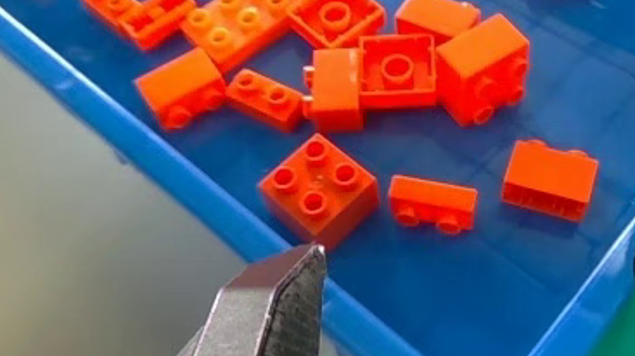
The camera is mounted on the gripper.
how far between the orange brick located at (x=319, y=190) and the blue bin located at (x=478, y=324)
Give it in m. 0.068
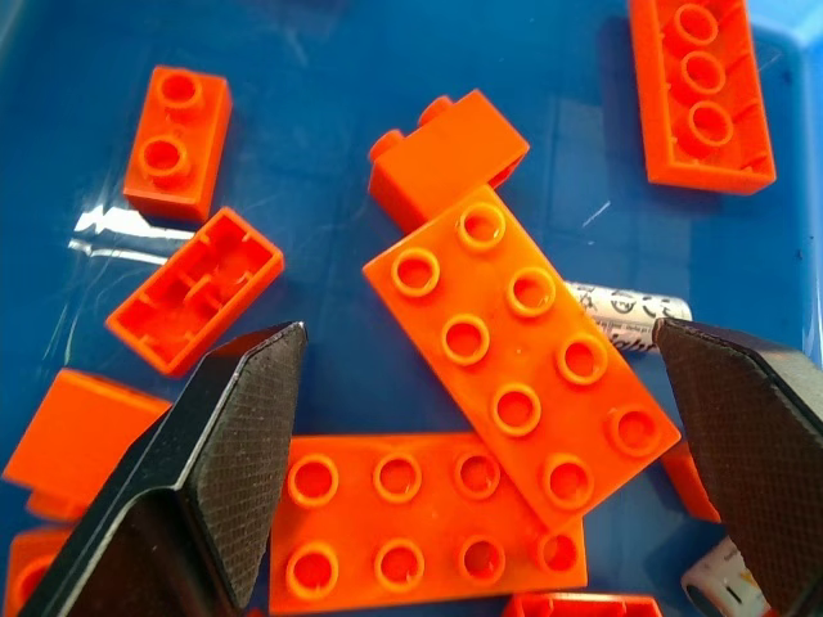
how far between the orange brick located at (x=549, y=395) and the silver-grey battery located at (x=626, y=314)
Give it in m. 0.035
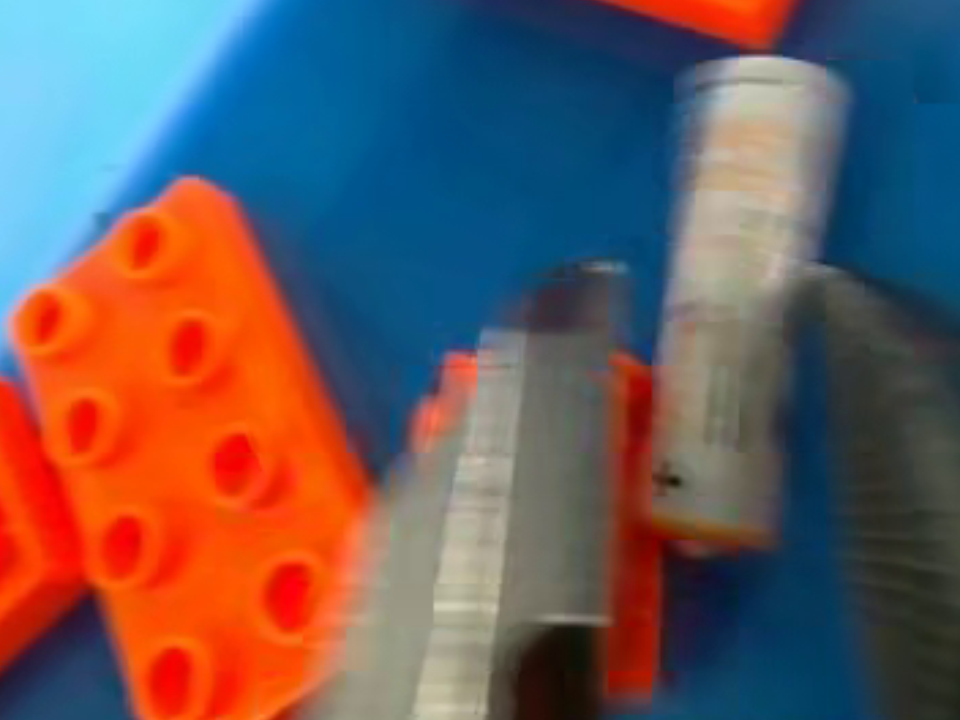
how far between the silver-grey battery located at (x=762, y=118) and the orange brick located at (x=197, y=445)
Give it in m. 0.069
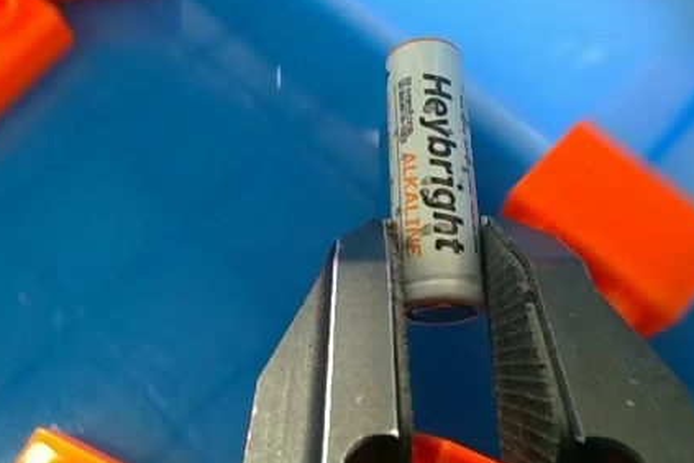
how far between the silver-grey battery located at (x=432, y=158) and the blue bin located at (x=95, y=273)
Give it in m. 0.063
